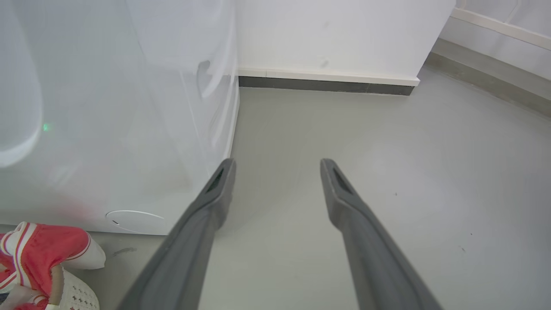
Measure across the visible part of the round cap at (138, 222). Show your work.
Real span ≈ 9.8 cm
Endpoints: (106, 219), (165, 225)
Apparent span = √((165 − 106)² + (225 − 219)²) = 59 px
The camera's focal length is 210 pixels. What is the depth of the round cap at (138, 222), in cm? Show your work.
Distance from the camera = focal length × real span ÷ apparent span = 210 × 9.8 ÷ 59 = 34.9 cm
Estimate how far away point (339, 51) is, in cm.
74.1
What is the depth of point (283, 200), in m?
0.520
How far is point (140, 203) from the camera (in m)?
0.310
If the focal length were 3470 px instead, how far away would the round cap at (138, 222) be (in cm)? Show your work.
Distance from the camera = focal length × real span ÷ apparent span = 3470 × 9.8 ÷ 59 = 576.4 cm
